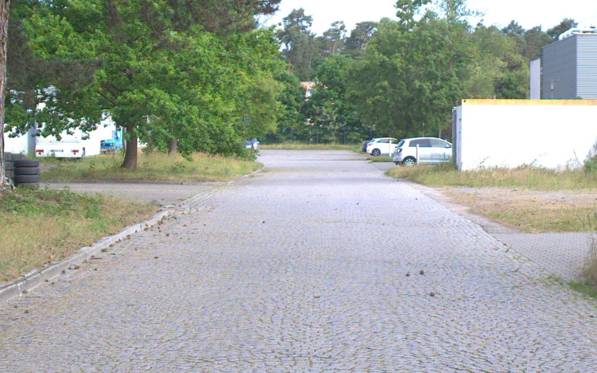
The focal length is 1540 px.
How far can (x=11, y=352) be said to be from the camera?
38.6 ft

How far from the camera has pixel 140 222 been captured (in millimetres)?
26138

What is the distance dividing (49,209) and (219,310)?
13.0 metres

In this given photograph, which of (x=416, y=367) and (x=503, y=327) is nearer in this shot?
(x=416, y=367)

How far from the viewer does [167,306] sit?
1459 centimetres

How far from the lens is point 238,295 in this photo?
51.0ft

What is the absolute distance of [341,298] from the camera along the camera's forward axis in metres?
15.4

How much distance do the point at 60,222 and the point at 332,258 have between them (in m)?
5.02

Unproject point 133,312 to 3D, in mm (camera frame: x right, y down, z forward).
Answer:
(-1521, 1158, 14261)

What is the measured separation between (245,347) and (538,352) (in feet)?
7.32

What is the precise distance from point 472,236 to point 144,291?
9.80 m

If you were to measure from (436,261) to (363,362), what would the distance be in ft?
29.8

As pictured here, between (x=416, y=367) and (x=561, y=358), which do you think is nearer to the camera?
(x=416, y=367)

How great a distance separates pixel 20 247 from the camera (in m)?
18.3

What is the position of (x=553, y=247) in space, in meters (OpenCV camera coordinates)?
(3.79, 0.89, 22.92)

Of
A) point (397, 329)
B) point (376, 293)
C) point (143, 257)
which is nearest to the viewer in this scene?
point (397, 329)

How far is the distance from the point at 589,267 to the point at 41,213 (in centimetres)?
926

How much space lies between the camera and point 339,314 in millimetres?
13898

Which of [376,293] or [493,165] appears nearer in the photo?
[376,293]

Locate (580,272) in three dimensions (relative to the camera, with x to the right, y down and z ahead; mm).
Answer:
(3427, 1034, 18816)

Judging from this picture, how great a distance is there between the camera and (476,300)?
1542 centimetres

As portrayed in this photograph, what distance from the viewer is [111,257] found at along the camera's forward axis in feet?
69.3

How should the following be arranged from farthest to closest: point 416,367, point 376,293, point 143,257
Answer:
point 143,257, point 376,293, point 416,367
